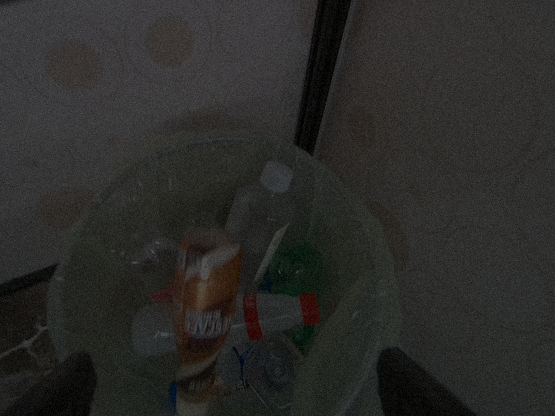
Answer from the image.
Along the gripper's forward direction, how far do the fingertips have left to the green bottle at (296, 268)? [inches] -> about 7.8 inches
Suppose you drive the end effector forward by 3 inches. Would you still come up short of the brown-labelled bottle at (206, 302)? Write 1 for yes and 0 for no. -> 1
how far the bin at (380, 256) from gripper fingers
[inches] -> about 7.0 inches
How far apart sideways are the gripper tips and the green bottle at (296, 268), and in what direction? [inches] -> 2.8 inches right
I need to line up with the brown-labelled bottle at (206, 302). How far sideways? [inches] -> 0.9 inches left
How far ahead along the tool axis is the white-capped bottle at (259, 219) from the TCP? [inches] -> about 8.1 inches
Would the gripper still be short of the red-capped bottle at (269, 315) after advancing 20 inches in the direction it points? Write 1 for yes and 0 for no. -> 0
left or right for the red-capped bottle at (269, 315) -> right
